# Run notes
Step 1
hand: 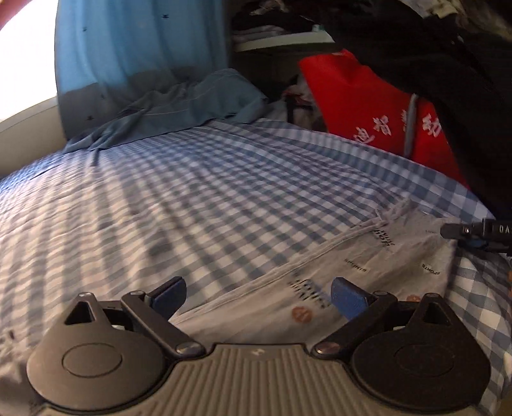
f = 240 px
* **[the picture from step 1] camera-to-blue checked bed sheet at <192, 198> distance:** 369 mm
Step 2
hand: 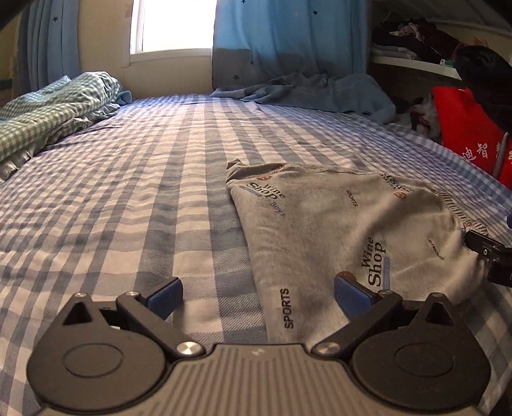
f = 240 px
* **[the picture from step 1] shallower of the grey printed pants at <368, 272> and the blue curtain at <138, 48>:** the grey printed pants
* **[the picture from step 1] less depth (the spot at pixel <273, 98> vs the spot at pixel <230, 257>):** the spot at pixel <230, 257>
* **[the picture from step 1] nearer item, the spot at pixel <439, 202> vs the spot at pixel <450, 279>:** the spot at pixel <450, 279>
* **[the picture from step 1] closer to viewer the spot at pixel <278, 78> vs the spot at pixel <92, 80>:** the spot at pixel <92, 80>
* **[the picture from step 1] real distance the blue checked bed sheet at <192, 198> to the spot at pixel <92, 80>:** 1073 mm
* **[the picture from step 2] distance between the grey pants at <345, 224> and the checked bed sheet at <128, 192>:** 246 mm
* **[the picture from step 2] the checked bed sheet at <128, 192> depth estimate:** 259 mm
